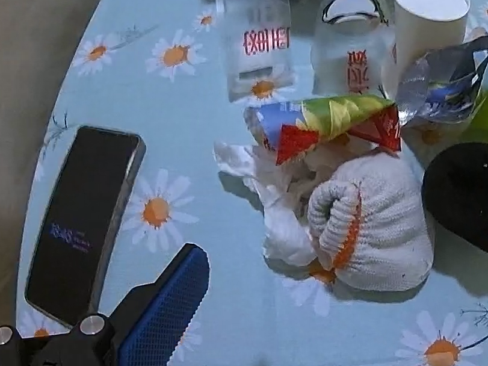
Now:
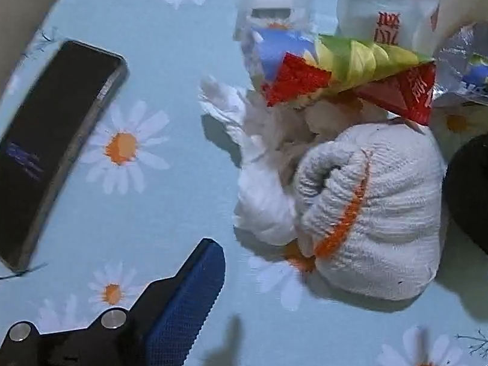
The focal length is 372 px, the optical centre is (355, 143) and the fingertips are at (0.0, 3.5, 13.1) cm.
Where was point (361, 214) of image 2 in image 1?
[361, 229]
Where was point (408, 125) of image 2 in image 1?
[386, 152]
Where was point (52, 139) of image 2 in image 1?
[94, 216]
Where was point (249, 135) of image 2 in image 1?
[265, 185]
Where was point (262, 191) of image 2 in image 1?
[283, 226]
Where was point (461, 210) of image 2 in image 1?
[440, 212]
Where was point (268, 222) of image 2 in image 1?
[292, 249]
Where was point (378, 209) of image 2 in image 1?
[374, 223]
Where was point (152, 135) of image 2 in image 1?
[179, 196]
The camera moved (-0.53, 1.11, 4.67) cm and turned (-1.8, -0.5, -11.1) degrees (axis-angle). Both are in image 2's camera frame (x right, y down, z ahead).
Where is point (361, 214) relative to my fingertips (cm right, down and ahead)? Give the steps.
In image 1: (361, 229)
Lens distortion: small
Corrected for the turn = (361, 229) rotated by (1.8, 0.5, 11.1) degrees = (349, 217)
Shift in x = 349 - 361 = -12 px
Pixels from centre = 349 - 355 = -6 px
Depth = (focal length × move right - pixels from centre × move ahead) / shift = (372 × (-0.53) - (-6) × 4.67) / (-12) = (-197.16 - (-28.02)) / (-12) = -169.14 / (-12) = 14.1 cm
Right of the camera = (x - centre x) × depth / focal length = (361 - 355) × 14.1 / 372 = 0.2 cm
Down from the camera = (y - centre y) × depth / focal length = (214 - 143) × 14.1 / 372 = 2.7 cm
From the fingertips = (right, down, depth) - fingertips = (0.2, 2.7, 14.1) - (0.0, 3.5, 13.1) = (0.2, -0.8, 1.0) cm
Between the fingers? maybe
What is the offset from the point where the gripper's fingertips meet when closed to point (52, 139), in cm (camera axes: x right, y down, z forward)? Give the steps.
In image 1: (94, 216)
Lens distortion: too large to triangulate
Depth by eye ≈ 18.3 cm
Right of the camera ≈ -19.9 cm
Down from the camera ≈ -0.3 cm
From the fingertips = (right, down, depth) - fingertips = (-19.9, -0.3, 18.3) - (0.0, 3.5, 13.1) = (-19.9, -3.8, 5.2) cm
Between the fingers? no
